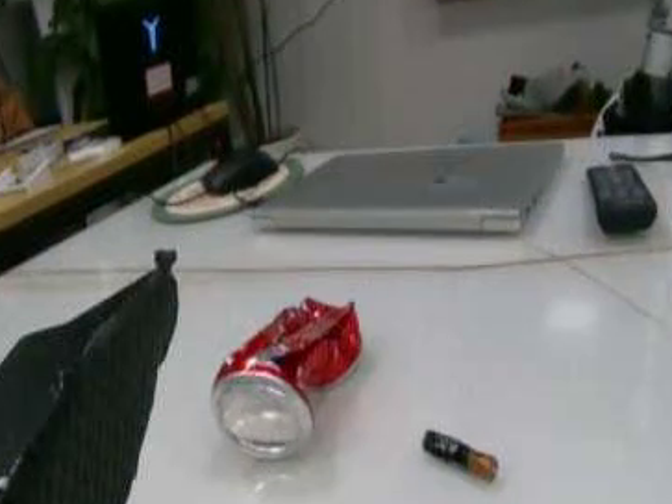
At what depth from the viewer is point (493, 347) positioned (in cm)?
40.0

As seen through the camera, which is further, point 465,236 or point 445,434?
point 465,236

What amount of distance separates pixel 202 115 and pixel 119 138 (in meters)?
0.260

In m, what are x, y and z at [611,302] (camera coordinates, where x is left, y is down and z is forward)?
(-0.194, 0.027, 0.410)

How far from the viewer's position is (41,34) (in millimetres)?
3023

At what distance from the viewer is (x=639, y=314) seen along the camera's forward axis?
391 millimetres

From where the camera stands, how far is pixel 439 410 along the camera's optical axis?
1.177 feet

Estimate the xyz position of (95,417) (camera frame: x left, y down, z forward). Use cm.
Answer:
(3.5, 1.8, 8.9)

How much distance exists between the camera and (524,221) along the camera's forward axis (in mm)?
538

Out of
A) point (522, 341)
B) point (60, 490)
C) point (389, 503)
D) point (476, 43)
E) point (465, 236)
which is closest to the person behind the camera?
point (60, 490)

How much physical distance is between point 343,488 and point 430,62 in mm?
2395

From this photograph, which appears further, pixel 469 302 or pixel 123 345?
pixel 469 302

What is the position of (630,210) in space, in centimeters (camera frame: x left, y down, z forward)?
(-23.8, -2.5, 47.2)

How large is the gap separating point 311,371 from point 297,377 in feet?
0.069

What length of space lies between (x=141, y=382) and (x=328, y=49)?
2.775 meters

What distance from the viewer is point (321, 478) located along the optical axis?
1.098 feet

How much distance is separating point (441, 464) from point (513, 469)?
0.039m

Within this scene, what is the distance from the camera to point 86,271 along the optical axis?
28.13 inches

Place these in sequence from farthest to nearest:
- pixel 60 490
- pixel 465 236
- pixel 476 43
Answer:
pixel 476 43
pixel 465 236
pixel 60 490

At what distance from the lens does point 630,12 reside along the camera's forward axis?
2165mm

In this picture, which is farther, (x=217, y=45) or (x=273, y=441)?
(x=217, y=45)

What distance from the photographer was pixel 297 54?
2866 millimetres

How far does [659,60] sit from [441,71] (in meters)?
1.848
